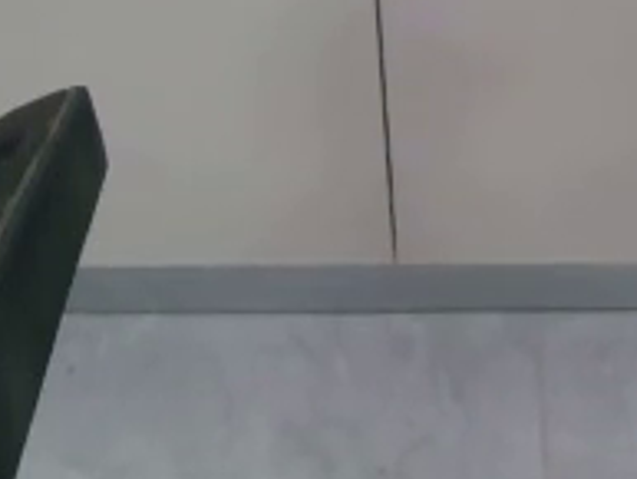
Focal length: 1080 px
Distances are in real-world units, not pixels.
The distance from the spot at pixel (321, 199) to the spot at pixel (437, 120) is 0.129 m.
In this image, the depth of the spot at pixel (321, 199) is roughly 0.917 m.
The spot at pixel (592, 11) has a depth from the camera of 0.764 m.
